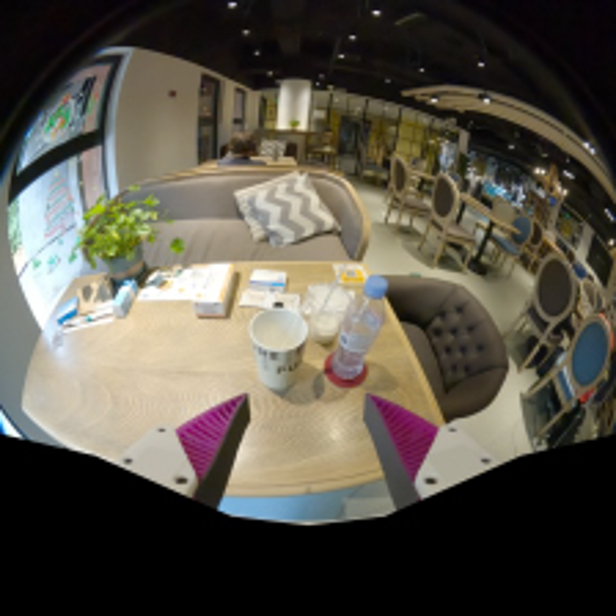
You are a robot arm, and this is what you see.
Is the bottle at (364,317)'s width bigger than 66 mm? Answer yes or no. No.
Estimate how far the white cup at (279,336) lies from the red round coaster at (331,375) in the physical scene. Answer in mm. Use a full sentence. From the red round coaster at (331,375) to the white cup at (279,336) it is 138 mm.
Work out whether the red round coaster at (331,375) or the chevron-patterned cushion at (292,210) is the more distant one. Use a full sentence. When the red round coaster at (331,375) and the chevron-patterned cushion at (292,210) are compared by camera distance, the farther is the chevron-patterned cushion.
Along the viewing direction, how far away is the bottle at (364,317), in mm? Use a full sentence. The camera is separated from the bottle at (364,317) by 339 mm.
